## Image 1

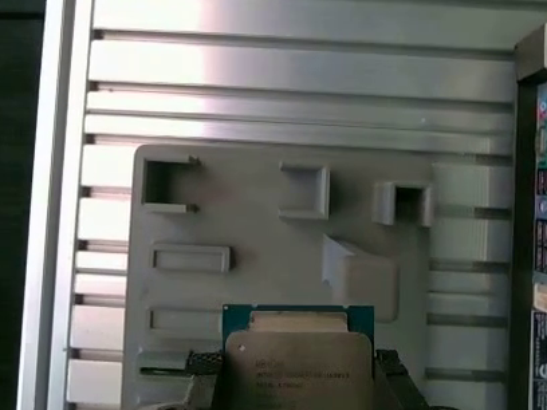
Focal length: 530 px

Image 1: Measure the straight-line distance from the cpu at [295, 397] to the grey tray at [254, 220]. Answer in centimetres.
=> It's about 23.9 centimeters.
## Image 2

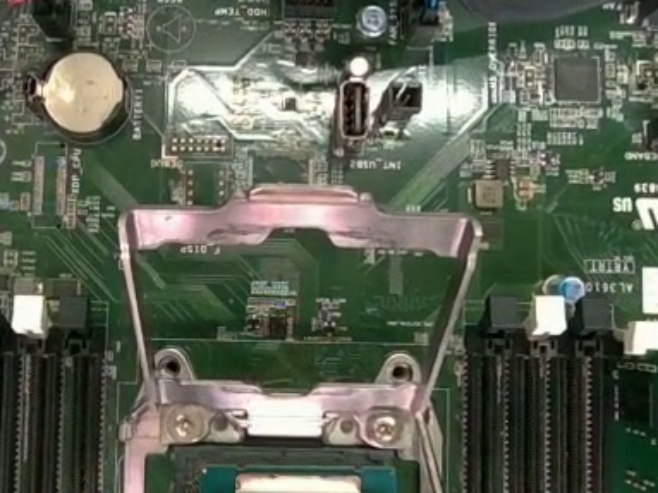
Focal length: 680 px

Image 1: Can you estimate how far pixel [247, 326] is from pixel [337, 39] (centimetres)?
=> About 28.4 centimeters.
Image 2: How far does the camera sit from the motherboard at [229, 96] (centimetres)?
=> Close to 17.0 centimeters.
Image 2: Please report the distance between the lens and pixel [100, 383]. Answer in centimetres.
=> Roughly 15.7 centimeters from the viewpoint.
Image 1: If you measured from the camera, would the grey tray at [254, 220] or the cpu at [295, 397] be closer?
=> The cpu sits closer.
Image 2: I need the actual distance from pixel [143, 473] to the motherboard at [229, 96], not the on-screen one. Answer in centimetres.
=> Somewhere around 9.4 centimeters.
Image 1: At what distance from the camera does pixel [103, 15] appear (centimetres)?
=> The camera is 39.3 centimeters from pixel [103, 15].
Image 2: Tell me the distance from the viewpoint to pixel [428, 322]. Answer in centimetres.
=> It's roughly 16.9 centimeters from the lens.
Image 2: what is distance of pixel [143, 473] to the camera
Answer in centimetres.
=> Close to 15.5 centimeters.
